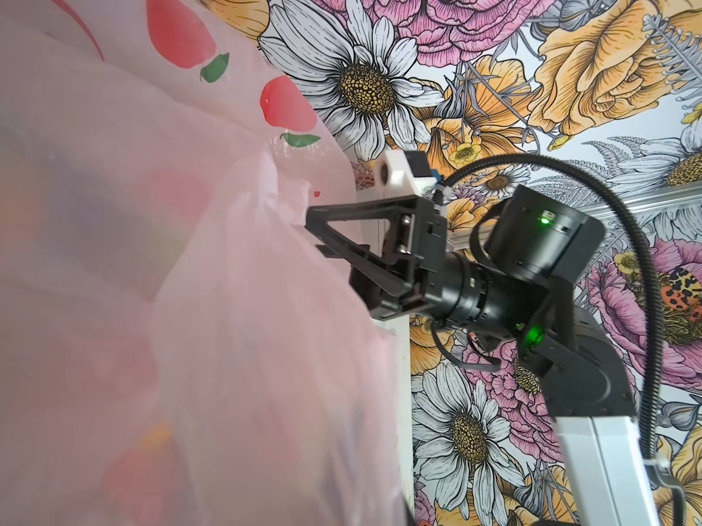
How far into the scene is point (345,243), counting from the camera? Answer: Its depth is about 22.4 centimeters.
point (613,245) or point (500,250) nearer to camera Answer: Point (500,250), by the look of it.
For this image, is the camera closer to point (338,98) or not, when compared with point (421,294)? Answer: Nope.
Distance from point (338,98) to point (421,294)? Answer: roughly 44.1 centimeters
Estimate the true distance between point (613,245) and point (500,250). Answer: 72.7 centimeters or so.
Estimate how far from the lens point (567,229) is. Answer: About 23.0 centimeters.
